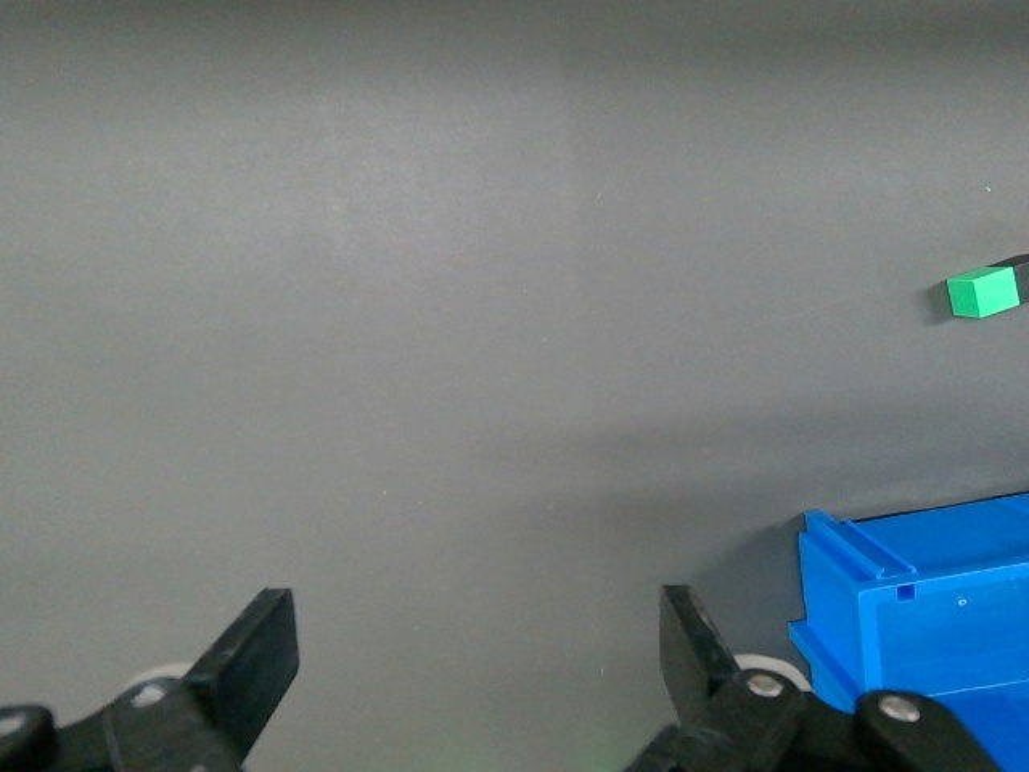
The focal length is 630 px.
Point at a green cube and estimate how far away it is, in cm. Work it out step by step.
Location: (981, 293)
Opposite edges: (978, 269), (988, 316)
Size in pixels = sqrt((988 - 978)^2 + (316 - 269)^2) = 48 px
Actual size: about 4.3 cm
Depth = focal length * actual size / size in pixels = 630 * 4.3 / 48 = 56.4 cm
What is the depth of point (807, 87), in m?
0.536
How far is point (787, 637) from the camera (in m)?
0.627
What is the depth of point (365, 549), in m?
0.610
